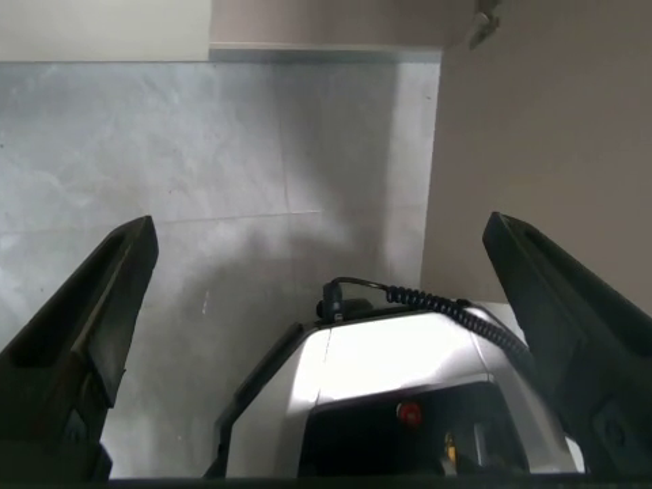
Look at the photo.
Input: Depth of the grey floor tiles at x=197, y=162 from the viewer? Round it. Tell me briefly. (Use 'not visible' if it's out of view.)
Output: Looks like 73cm.
